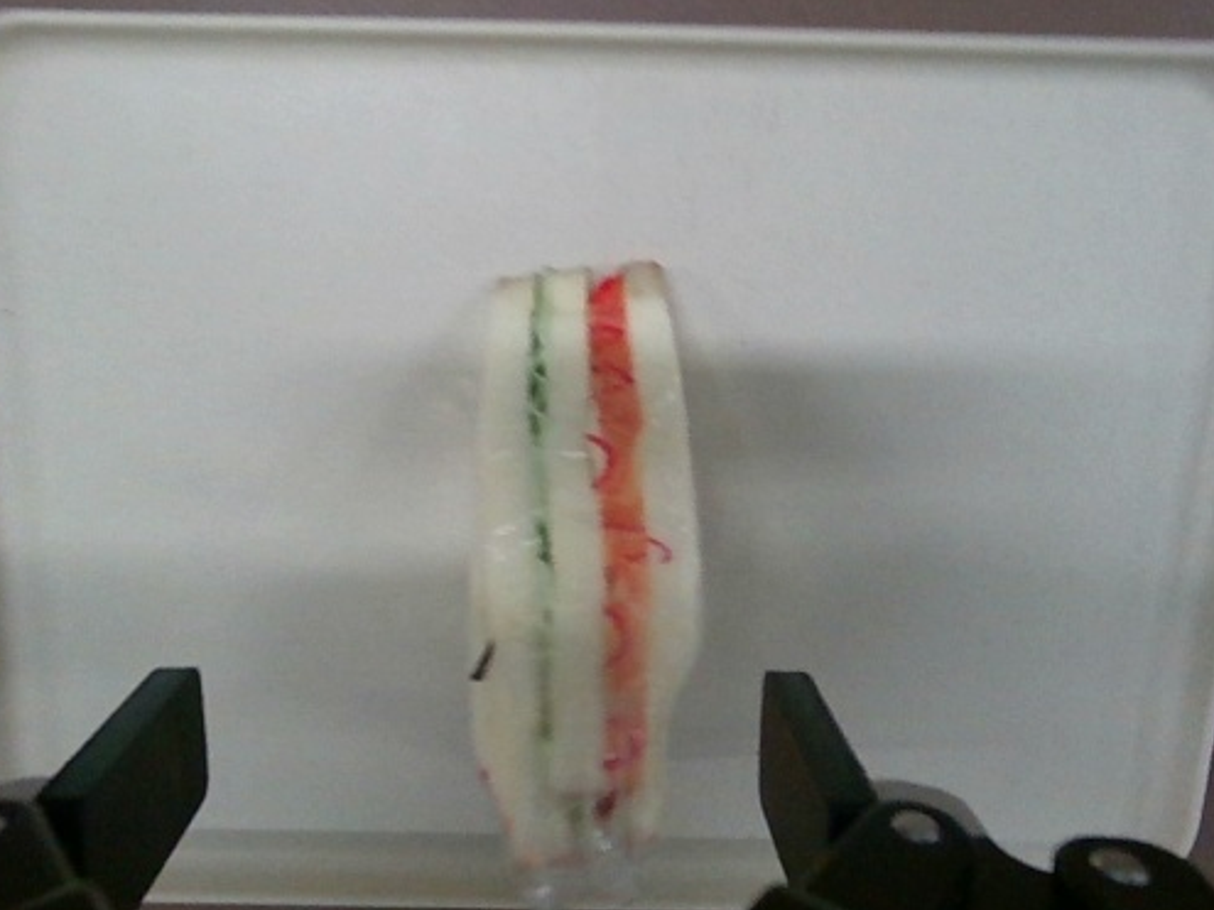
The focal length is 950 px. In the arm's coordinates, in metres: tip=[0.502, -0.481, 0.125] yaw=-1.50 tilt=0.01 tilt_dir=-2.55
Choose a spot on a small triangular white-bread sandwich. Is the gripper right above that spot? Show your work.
Small triangular white-bread sandwich: at (580, 602)
Where the gripper would land: (506, 563)
Gap right in the picture ≈ 0.016 m
Gap up in the picture ≈ -0.008 m
Picture right, in the arm's axes = (cos(yaw), sin(yaw)) = (cos(-1.50), sin(-1.50)) = (0.071, -0.997)
Picture up, in the arm's axes = (-sin(yaw), cos(yaw)) = (0.997, 0.071)
Move = gap right * picture right + gap up * picture up = 0.016 * (0.071, -0.997) + (-0.008) * (0.997, 0.071) = (-0.007, -0.017) m
Target = tip + move = (0.502, -0.481) + (-0.007, -0.017) = (0.495, -0.498) m
Length of the move = sqrt((-0.007)^2 + (-0.017)^2) = 0.018 m
Lined up (within 0.02 m)? 0.018 < 0.02, so yes
